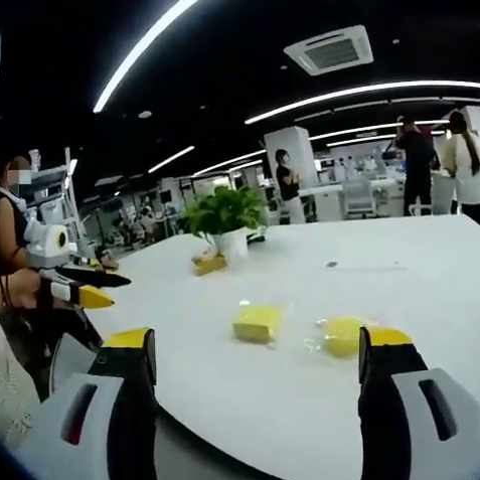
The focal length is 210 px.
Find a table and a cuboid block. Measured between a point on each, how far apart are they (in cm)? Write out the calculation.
Table: pixel (436, 282), depth ~ 38.1 cm
Cuboid block: pixel (258, 321), depth ~ 39.9 cm
Difference in the image plane ~ 44.8 cm
Depth difference = 39.9 - 38.1 = 1.8 cm
Total distance = sqrt(difference in the image plane**2 + depth difference**2) = sqrt(44.8**2 + 1.8**2) = 44.8 cm
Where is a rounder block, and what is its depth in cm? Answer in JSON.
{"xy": [340, 336], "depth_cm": 30.7}
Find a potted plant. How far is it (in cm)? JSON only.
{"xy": [225, 217], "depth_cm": 79.7}
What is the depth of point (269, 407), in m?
0.236
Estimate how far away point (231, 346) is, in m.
0.391
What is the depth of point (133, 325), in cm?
51.8
